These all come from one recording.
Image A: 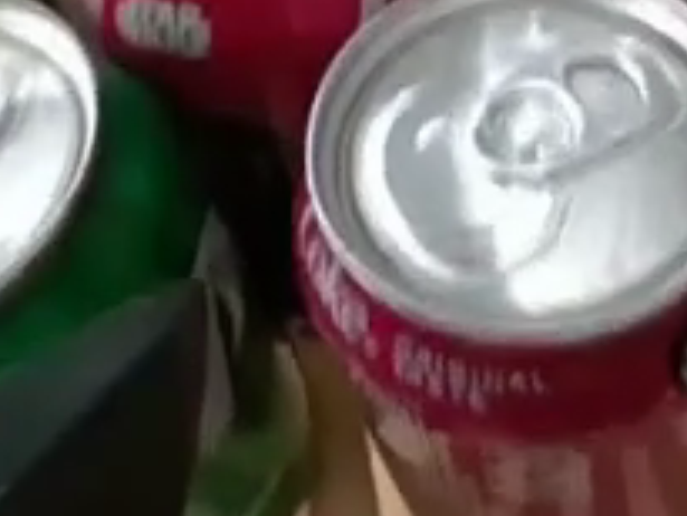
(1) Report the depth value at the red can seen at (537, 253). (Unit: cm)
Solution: Close to 11.2 centimetres.
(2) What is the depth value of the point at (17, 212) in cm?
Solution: Roughly 13.7 centimetres from the viewpoint.
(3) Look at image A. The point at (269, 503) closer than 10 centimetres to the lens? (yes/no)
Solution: No.
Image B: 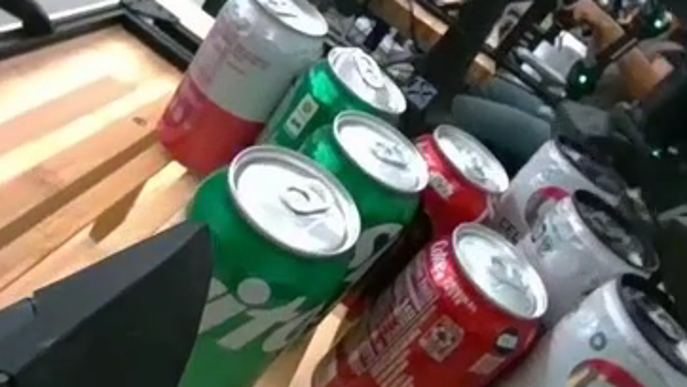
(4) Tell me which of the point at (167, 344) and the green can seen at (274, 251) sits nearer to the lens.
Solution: The point at (167, 344) is in front.
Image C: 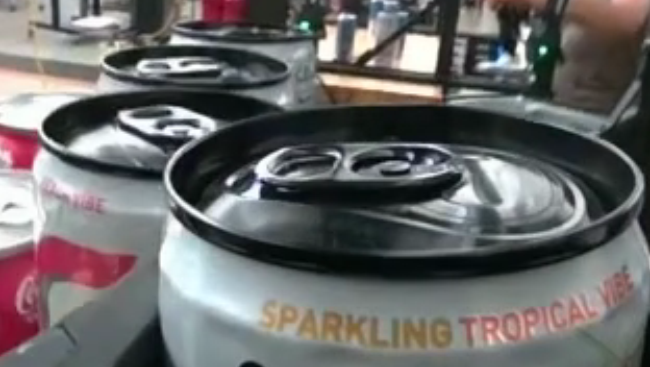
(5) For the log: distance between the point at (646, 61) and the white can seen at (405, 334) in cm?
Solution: Best guess: 56.7 centimetres.
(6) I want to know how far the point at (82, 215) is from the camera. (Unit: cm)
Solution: Around 11.6 centimetres.
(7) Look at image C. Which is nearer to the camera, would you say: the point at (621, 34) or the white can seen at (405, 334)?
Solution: The closer one is the white can seen at (405, 334).
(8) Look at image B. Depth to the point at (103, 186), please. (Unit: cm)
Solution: Maybe 36.1 centimetres.
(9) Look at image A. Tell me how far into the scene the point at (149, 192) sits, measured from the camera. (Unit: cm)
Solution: It's roughly 14.6 centimetres from the lens.
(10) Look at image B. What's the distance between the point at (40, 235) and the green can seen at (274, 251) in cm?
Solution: Just about 16.1 centimetres.
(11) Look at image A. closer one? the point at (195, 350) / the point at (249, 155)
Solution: The point at (195, 350) is the nearer one.
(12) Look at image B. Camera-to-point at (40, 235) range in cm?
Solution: Maybe 31.6 centimetres.
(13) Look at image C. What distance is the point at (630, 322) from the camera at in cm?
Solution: The depth is 7.1 centimetres.
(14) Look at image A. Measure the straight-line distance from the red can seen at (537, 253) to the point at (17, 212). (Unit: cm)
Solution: My estimate is 6.6 centimetres.
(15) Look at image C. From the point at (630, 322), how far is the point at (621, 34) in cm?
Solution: It comes to 172.2 centimetres.
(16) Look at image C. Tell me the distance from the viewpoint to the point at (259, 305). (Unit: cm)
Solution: 6.7 centimetres.
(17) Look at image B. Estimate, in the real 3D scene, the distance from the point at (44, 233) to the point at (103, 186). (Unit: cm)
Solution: My estimate is 5.1 centimetres.
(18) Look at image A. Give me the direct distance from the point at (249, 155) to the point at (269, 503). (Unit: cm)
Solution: Best guess: 7.5 centimetres.
